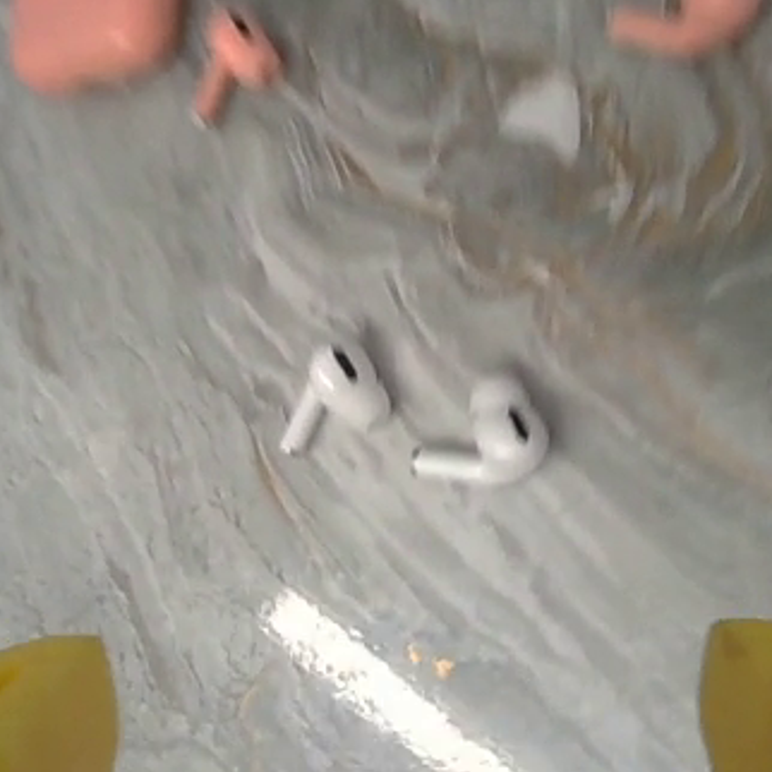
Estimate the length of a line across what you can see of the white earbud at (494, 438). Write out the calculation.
True size ~ 2.5 cm
Opposite edges: (457, 481), (529, 401)
Size in pixels = sqrt((529 - 457)**2 + (481 - 401)**2) = 108 px
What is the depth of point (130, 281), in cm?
27.2
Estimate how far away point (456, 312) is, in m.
0.22
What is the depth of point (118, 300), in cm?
27.3
